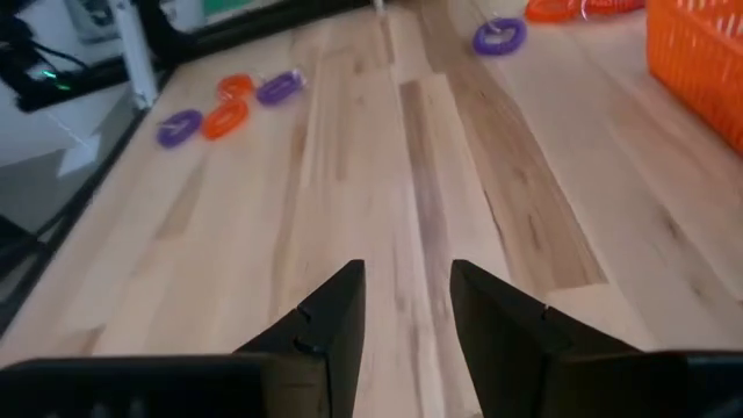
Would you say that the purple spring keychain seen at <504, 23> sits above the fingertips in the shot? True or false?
True.

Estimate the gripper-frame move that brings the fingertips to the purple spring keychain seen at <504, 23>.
In the end effector's own frame, reaching the purple spring keychain seen at <504, 23> takes a move of 110 mm to the right, 96 mm up and 301 mm forward.

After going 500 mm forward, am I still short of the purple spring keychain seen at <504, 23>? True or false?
False

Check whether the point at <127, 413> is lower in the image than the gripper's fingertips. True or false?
True.

